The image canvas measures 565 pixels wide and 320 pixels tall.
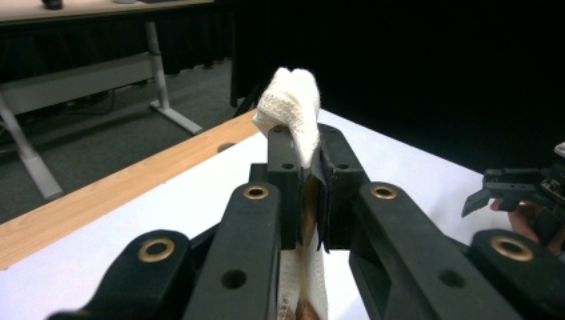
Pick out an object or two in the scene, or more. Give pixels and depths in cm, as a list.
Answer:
- cloth [293, 106]: 11.1 cm

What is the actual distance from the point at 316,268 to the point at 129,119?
2048 mm

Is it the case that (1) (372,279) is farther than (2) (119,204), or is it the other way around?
(2) (119,204)

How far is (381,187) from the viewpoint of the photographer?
0.079 metres

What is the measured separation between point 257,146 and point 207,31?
2277 millimetres

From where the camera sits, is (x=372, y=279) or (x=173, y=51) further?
(x=173, y=51)

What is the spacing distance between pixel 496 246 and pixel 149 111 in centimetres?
215.2

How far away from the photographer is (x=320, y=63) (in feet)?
3.962

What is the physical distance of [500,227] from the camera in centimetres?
42.3

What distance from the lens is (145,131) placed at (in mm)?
1764

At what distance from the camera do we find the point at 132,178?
19.06 inches

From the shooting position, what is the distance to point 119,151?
159.0 centimetres

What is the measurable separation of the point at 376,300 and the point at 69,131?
2.094 m

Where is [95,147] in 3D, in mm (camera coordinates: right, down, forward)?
(-1045, -72, 1604)

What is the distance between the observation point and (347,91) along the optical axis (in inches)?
44.14

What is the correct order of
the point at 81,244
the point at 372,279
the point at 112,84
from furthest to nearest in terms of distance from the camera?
the point at 112,84, the point at 81,244, the point at 372,279

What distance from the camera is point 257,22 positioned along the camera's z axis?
4.762 ft

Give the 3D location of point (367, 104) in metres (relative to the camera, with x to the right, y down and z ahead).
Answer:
(0.309, -0.203, 1.055)
